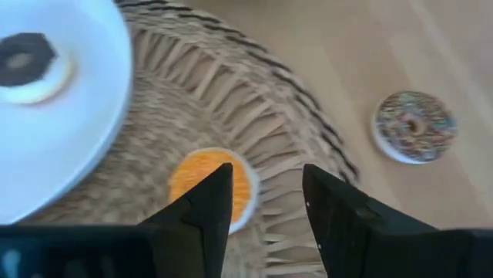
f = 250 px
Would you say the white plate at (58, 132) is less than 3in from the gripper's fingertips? nope
